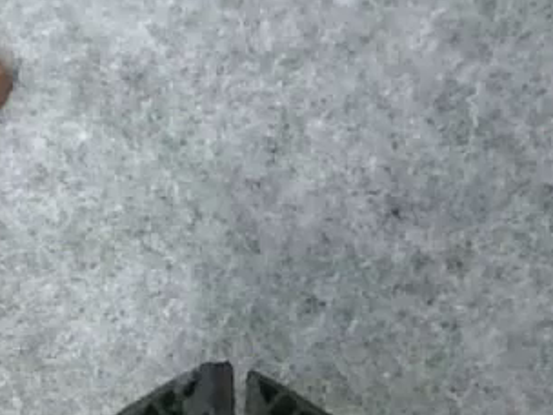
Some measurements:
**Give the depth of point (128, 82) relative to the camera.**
It's about 145 millimeters away.

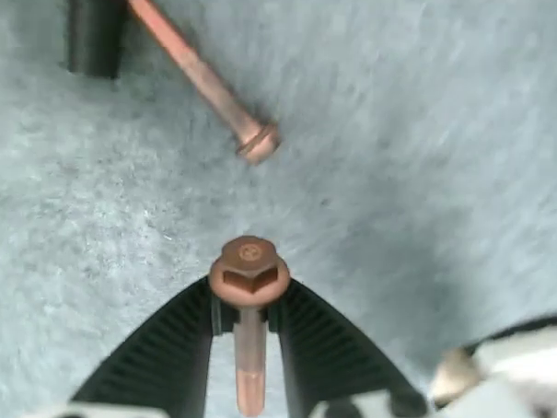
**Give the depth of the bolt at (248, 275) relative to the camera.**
It's about 108 millimeters away.

